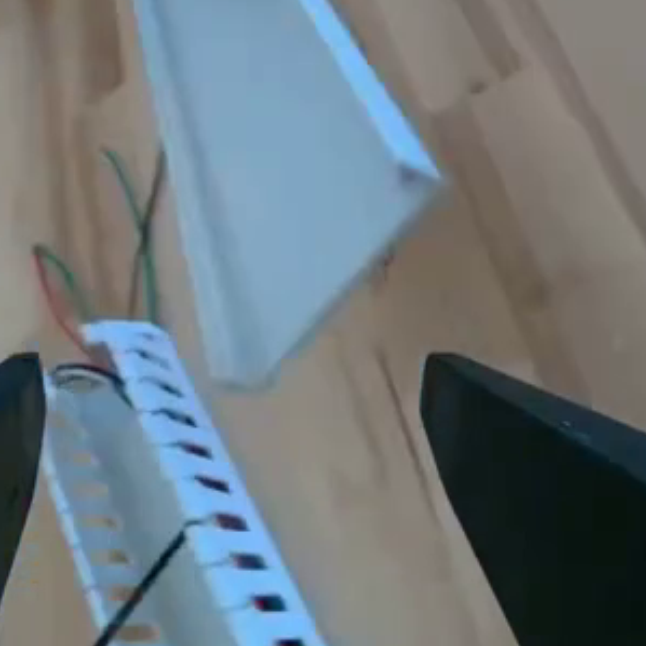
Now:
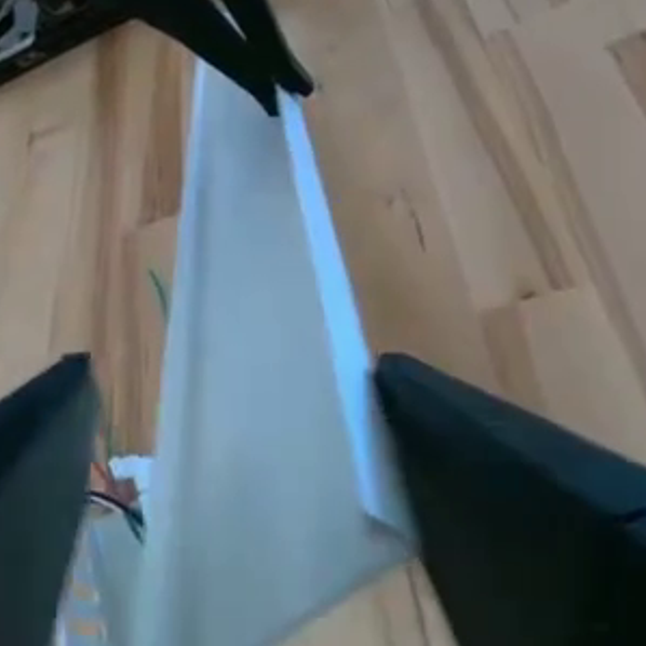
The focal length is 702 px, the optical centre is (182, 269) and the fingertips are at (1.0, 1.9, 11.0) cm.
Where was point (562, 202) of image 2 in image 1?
out of view
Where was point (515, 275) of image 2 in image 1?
[463, 72]
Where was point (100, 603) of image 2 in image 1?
[99, 466]
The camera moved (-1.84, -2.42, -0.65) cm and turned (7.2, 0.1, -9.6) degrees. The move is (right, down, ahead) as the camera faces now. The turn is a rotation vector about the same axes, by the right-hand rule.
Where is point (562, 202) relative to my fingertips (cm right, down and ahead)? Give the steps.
Match in image 1: out of view, so can't triangulate
Estimated depth ≈ 29.0 cm
Right of the camera ≈ 15.9 cm
Down from the camera ≈ -2.8 cm
Offset = (right, down, depth) − fingertips = (15.9, -2.8, 29.0) − (1.0, 1.9, 11.0) = (14.9, -4.7, 18.0) cm
Between the fingers? no
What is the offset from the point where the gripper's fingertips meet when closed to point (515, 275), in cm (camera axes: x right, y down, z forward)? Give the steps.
Match in image 1: (463, 72)
Lens distortion: small
With the camera's turn undone = (463, 72) rotated by (-7.2, -0.1, 9.6) degrees = (476, 212)
Shift in y = 212 − 275 = -63 px
Pixels from centre = 212 − 269 = -57 px
Depth = (focal length × move down − pixels from centre × move ahead) ÷ shift = (702 × (-2.42) − (-57) × (-0.65)) ÷ (-63) = (-1698.84 − 37.05) ÷ (-63) = -1735.89 ÷ (-63) = 27.6 cm
Right of the camera = (x − centre x) × depth ÷ focal length = (515 − 182) × 27.6 ÷ 702 = 13.1 cm
Down from the camera = (y − centre y) × depth ÷ focal length = (275 − 269) × 27.6 ÷ 702 = 0.2 cm
Offset = (right, down, depth) − fingertips = (13.1, 0.2, 27.6) − (1.0, 1.9, 11.0) = (12.1, -1.7, 16.6) cm
Between the fingers? no
